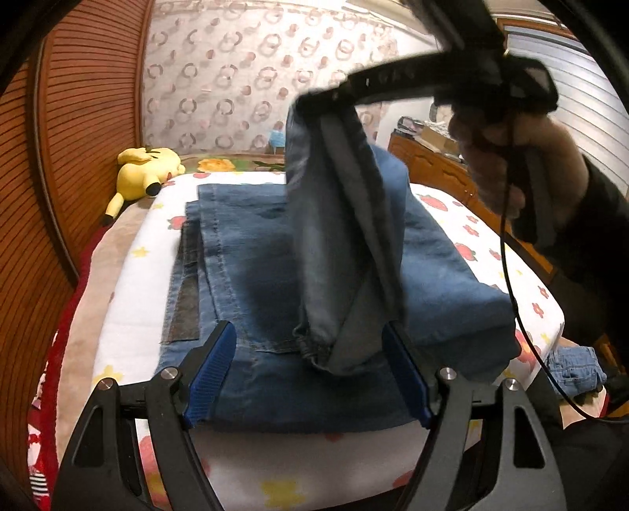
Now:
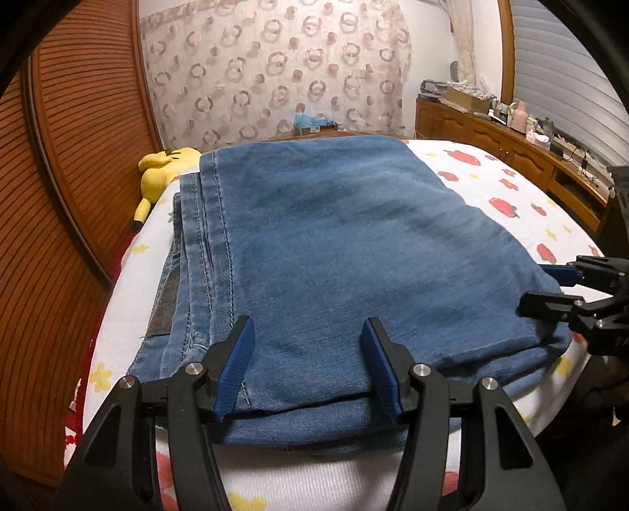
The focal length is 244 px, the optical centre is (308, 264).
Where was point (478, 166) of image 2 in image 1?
[445, 211]
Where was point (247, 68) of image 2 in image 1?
[237, 77]
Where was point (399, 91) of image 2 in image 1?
[376, 123]
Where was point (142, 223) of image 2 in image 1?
[113, 218]
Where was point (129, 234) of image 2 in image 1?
[100, 228]
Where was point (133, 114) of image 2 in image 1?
[124, 103]
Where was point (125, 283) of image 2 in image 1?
[128, 285]
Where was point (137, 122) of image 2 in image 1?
[125, 112]
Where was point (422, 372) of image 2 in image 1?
on the gripper
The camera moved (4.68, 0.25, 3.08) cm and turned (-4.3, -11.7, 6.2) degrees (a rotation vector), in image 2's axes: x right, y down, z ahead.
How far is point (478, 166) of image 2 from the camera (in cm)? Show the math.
Match in image 1: (445, 211)
Lens distortion: too large to triangulate
Estimated depth: about 35.1 cm
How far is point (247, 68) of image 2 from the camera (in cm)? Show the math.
Match in image 1: (237, 77)
Lens distortion: too large to triangulate
Estimated depth: about 139.2 cm
